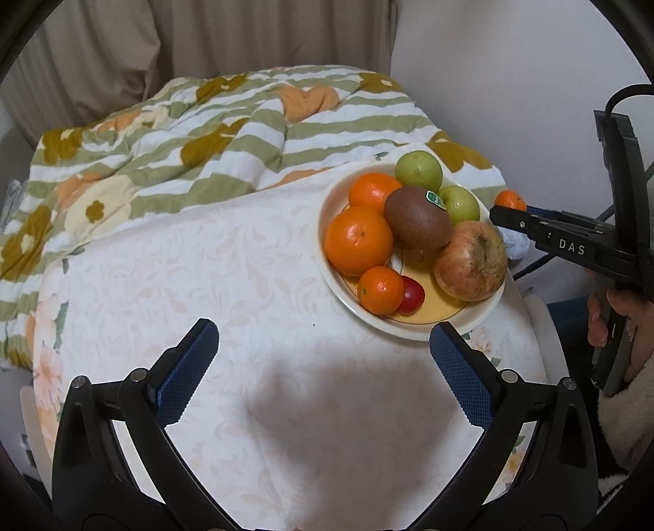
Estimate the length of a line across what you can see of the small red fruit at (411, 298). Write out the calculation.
True size ≈ 2.9 cm
Endpoints: (409, 314), (414, 279)
Apparent size = sqrt((414 - 409)^2 + (314 - 279)^2) = 35 px
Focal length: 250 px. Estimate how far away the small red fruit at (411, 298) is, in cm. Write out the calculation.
Depth = focal length * true size / apparent size = 250 * 2.9 / 35 = 20.7 cm
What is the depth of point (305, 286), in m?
0.230
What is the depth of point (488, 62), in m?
0.505
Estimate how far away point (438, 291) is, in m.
0.224
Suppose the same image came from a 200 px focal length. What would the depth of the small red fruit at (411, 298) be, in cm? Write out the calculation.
Depth = focal length * true size / apparent size = 200 * 2.9 / 35 = 16.6 cm
